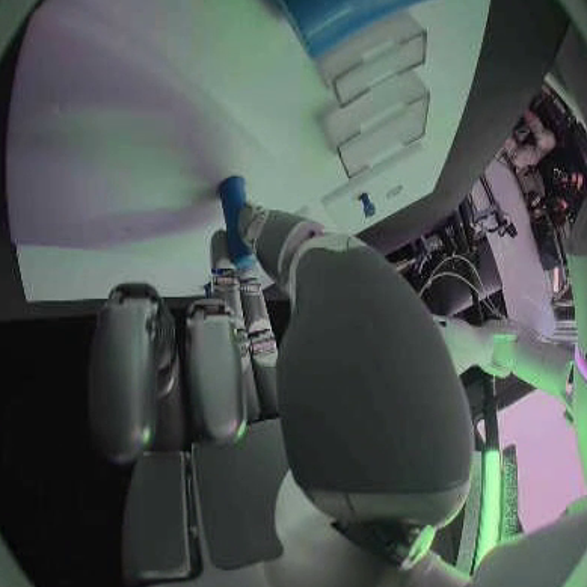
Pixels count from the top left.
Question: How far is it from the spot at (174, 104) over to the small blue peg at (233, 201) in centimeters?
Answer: 5.3 cm

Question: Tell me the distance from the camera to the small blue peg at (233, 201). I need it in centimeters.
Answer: 11.1 cm

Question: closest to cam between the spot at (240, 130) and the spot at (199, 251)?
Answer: the spot at (240, 130)

